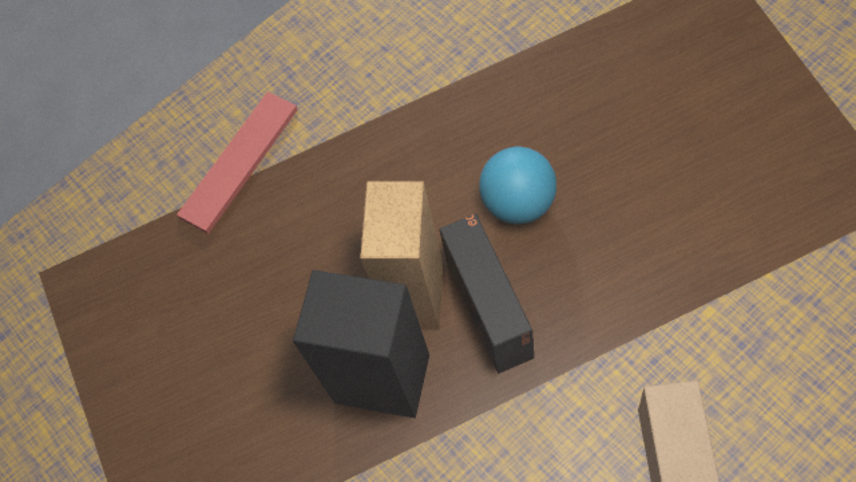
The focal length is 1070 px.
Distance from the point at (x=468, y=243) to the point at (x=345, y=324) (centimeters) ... 13.2
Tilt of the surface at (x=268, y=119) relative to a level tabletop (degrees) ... 0
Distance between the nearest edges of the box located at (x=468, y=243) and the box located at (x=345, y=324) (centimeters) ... 3.9
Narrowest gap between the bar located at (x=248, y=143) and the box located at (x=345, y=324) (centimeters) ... 14.7
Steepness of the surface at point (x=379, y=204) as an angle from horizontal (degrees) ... 0
